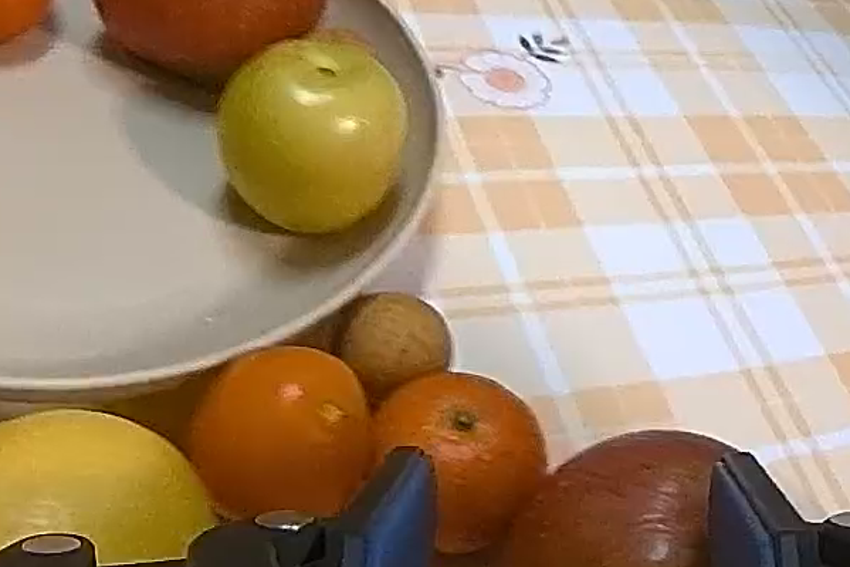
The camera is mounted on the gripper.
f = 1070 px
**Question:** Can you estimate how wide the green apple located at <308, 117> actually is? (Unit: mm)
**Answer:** 45 mm.

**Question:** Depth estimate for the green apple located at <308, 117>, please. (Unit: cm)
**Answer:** 24 cm.

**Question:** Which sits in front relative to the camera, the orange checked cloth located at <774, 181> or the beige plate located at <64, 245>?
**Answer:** The beige plate.

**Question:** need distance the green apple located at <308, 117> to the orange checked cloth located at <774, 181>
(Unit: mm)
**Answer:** 168 mm.

